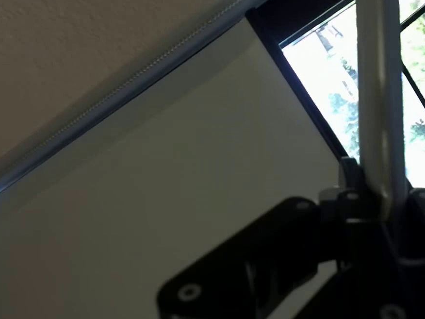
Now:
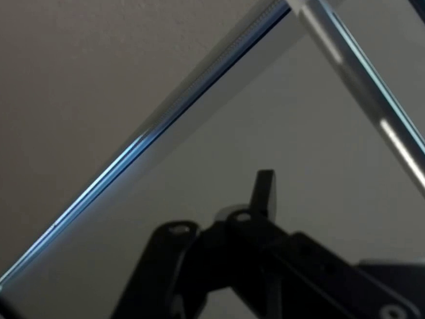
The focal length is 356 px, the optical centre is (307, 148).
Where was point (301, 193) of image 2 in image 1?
[172, 257]
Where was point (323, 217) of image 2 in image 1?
hidden
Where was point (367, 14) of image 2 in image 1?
[247, 83]
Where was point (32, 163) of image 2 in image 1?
out of view
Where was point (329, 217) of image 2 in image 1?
hidden
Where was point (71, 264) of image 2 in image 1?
out of view
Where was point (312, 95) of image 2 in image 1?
[190, 155]
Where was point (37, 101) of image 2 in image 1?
out of view
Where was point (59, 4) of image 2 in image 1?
out of view
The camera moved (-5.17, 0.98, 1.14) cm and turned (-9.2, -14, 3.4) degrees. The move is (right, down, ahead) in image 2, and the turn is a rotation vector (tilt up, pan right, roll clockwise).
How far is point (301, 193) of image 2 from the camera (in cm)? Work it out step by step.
Same point in image 1: (172, 257)
Lens distortion: small
Without the rotation = (172, 257) rotated by (9.2, 14, -3.4) degrees = (272, 197)
Disparity in x = 272 - 301 = -29 px
Pixels from centre = 272 - 307 = -35 px
Depth = (focal length · move right - pixels from centre · move ahead) / disparity = (356 · (-5.17) - (-35) · 1.14) / (-29) = (-1840.52 - (-39.9)) / (-29) = -1800.62 / (-29) = 62.1 cm
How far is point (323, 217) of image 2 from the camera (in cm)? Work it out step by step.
Same point in image 1: hidden, so can't triangulate
Estimated depth ≈ 63.6 cm
